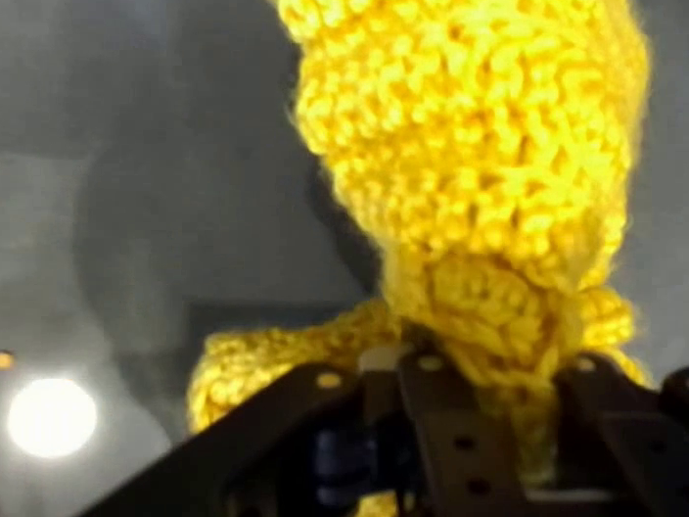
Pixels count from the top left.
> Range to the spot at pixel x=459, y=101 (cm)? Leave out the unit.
13.3
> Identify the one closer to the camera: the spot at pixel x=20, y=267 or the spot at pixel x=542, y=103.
spot at pixel x=542, y=103
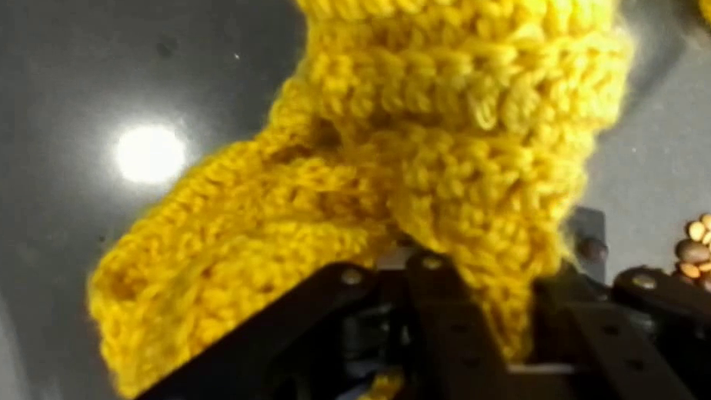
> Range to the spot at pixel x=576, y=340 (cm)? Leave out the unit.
9.8
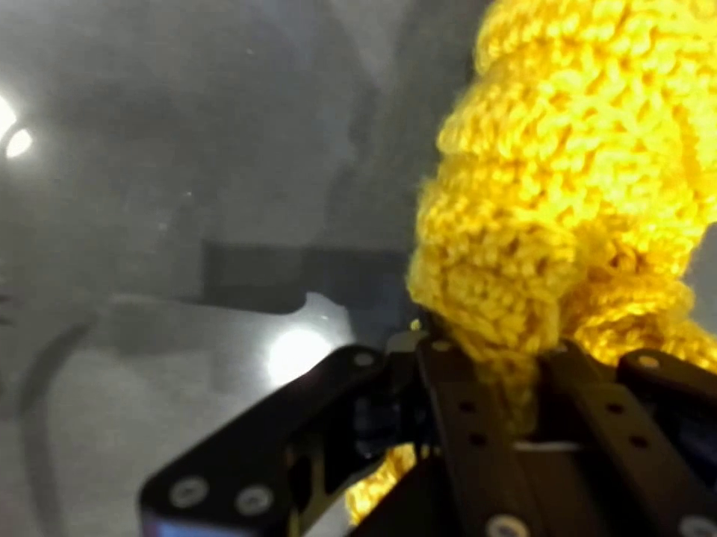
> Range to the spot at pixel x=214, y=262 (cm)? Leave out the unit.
16.1
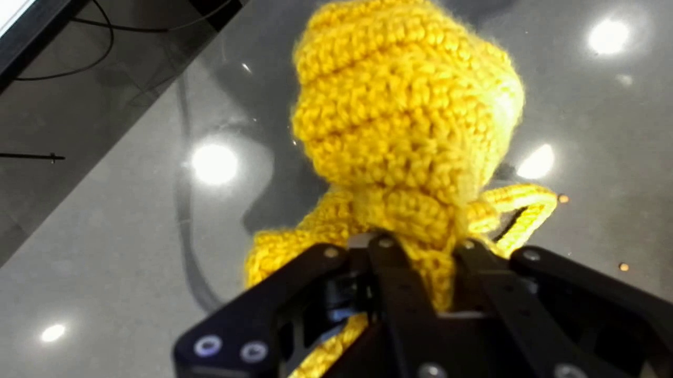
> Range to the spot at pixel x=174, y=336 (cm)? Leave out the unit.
29.1
